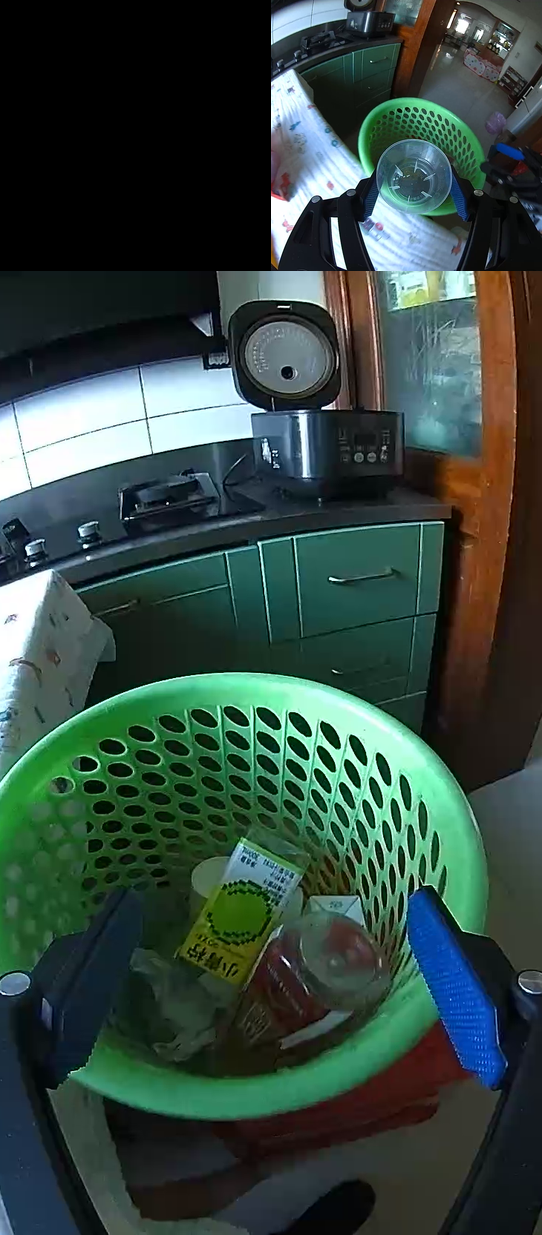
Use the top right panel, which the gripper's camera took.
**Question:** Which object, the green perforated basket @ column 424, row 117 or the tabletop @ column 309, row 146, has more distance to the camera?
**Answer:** green perforated basket

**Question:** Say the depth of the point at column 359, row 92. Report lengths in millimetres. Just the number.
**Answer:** 816

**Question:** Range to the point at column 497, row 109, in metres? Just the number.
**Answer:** 2.028

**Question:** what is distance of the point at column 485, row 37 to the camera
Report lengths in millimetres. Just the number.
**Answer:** 2903

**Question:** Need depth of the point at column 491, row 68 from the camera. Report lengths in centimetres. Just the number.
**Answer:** 265.1

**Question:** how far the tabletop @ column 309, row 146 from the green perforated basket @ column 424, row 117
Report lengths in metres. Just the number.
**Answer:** 0.291

